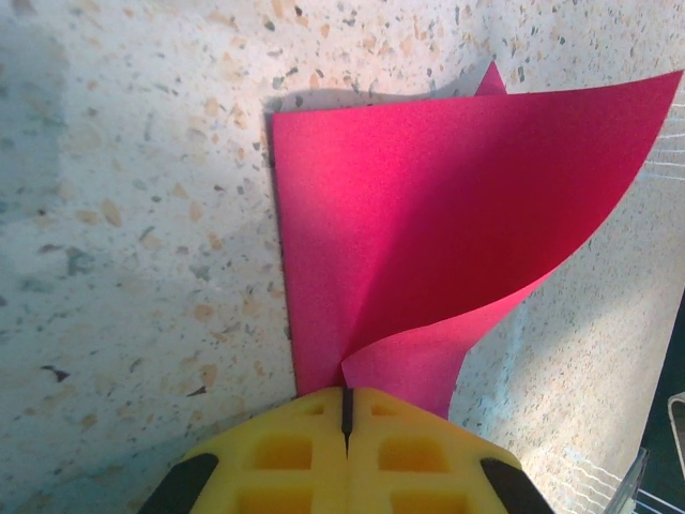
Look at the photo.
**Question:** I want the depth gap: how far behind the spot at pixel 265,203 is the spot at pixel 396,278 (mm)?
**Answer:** 21

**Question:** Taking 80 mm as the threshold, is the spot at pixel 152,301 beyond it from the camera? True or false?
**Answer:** False.

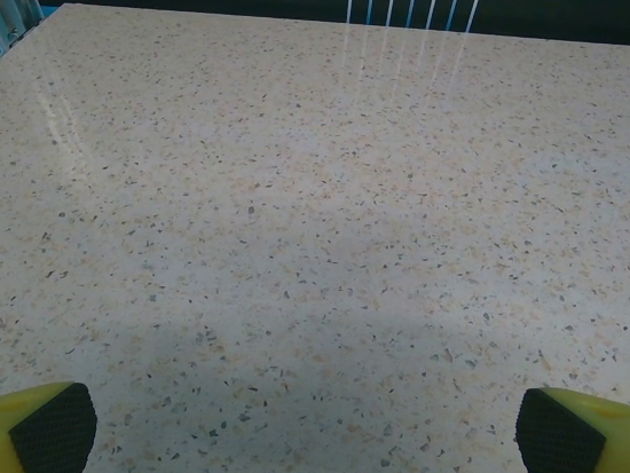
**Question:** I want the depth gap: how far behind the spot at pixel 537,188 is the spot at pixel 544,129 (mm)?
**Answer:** 42

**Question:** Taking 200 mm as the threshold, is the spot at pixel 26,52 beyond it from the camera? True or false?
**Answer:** True.

